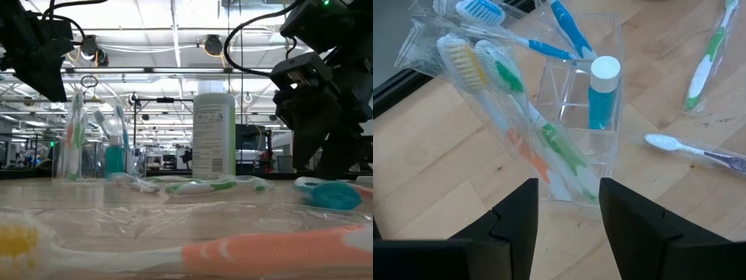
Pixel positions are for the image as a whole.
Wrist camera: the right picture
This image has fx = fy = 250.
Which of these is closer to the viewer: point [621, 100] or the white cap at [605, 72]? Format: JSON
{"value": "white cap at [605, 72]"}
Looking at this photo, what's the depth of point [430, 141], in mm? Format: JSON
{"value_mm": 300}
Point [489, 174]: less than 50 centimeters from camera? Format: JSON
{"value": true}
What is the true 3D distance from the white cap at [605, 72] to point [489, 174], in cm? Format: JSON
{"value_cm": 16.3}
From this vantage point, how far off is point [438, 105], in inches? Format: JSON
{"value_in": 12.6}
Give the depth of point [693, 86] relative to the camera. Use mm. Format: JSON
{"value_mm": 275}
